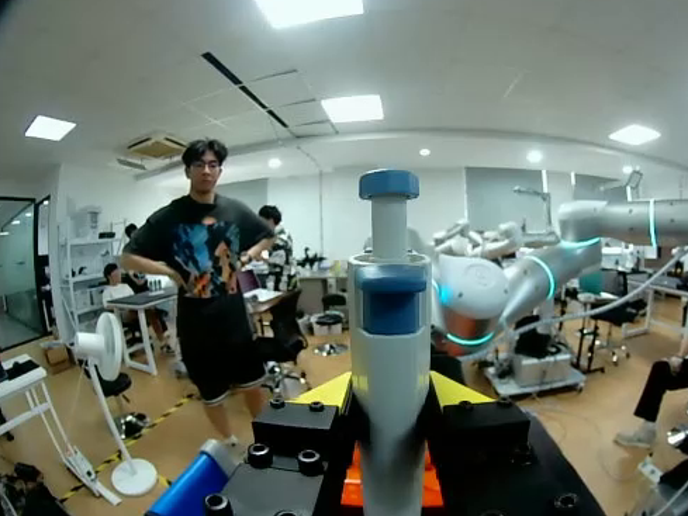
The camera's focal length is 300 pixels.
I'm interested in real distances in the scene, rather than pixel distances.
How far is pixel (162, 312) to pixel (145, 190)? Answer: 258.4 cm
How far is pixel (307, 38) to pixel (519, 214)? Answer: 473.7 cm
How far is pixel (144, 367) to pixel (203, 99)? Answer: 272.7 cm
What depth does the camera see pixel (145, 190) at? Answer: 452.1 cm
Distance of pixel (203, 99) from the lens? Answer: 232.2 cm
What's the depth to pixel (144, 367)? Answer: 250.4 cm
